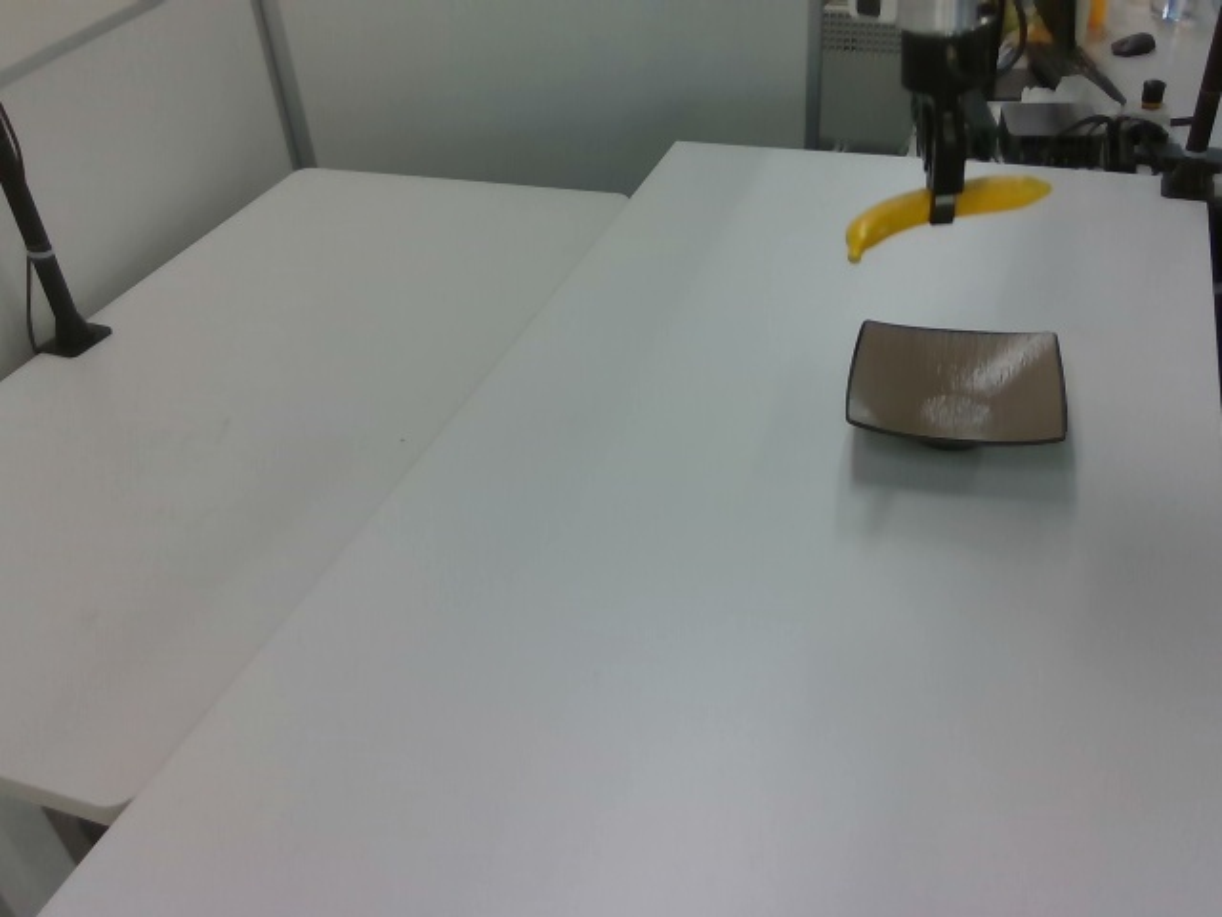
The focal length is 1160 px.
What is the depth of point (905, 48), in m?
1.03
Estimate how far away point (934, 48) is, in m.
1.00
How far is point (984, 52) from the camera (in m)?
1.01
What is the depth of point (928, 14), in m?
0.99
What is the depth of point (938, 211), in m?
1.09
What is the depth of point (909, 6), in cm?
99.5
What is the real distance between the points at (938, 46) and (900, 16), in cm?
4.4
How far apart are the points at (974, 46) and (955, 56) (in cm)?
1.8
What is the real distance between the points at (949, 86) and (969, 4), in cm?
7.0
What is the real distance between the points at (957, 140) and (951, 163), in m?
0.02
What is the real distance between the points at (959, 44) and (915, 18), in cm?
4.4
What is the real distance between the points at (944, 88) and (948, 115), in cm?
2.4
